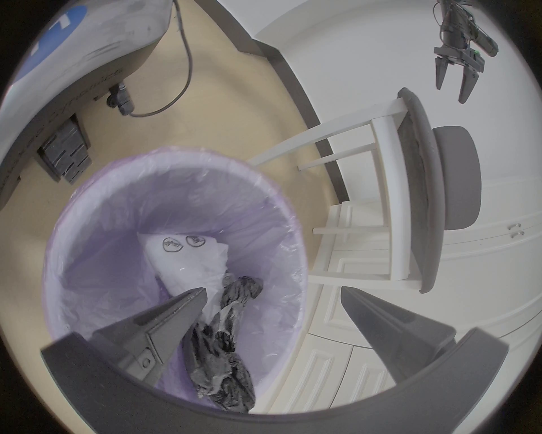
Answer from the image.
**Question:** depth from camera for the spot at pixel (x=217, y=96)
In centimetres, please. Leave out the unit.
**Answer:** 37.3

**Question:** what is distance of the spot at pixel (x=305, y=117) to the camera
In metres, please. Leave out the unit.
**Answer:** 0.821

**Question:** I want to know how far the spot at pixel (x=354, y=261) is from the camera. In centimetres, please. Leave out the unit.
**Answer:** 58.5

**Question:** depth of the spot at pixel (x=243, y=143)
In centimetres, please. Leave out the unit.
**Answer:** 44.4

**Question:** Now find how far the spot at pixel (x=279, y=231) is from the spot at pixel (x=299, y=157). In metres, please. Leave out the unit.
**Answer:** 0.678

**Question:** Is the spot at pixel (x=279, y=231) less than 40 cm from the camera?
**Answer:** Yes

